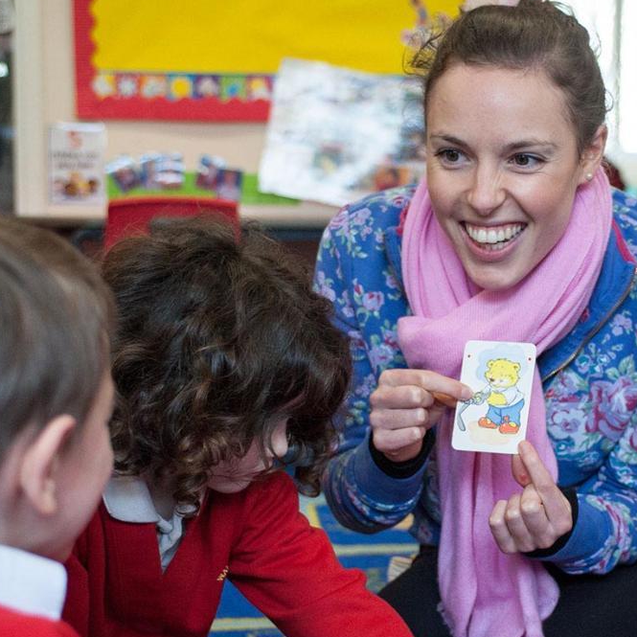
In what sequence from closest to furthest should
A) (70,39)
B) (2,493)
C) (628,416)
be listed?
1. (2,493)
2. (628,416)
3. (70,39)

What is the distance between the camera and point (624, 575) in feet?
5.06

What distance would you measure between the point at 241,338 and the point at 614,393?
64 centimetres

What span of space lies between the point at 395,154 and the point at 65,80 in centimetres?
109

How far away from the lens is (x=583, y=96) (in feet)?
4.81

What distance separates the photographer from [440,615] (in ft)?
5.37

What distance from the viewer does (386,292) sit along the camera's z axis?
1695 millimetres

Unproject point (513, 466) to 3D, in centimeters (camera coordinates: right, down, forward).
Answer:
(27, 20, 145)

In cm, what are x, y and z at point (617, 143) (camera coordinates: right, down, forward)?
(123, -72, 433)

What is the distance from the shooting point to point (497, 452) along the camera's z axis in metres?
1.48

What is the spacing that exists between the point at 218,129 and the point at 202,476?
2.35 meters

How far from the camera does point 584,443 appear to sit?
1.59 meters

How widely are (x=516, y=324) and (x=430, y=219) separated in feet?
0.78

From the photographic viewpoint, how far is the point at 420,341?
1547 millimetres

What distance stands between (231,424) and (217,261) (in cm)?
20

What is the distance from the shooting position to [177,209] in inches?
86.9

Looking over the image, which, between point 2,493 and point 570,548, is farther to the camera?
point 570,548

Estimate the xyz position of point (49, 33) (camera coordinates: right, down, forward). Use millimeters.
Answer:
(-849, -900, 3313)

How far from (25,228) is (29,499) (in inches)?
8.9

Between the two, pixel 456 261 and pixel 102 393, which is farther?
pixel 456 261

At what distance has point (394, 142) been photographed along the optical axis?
3510 millimetres

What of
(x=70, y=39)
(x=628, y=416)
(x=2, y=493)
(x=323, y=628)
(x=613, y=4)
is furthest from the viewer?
(x=613, y=4)

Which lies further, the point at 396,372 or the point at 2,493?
the point at 396,372
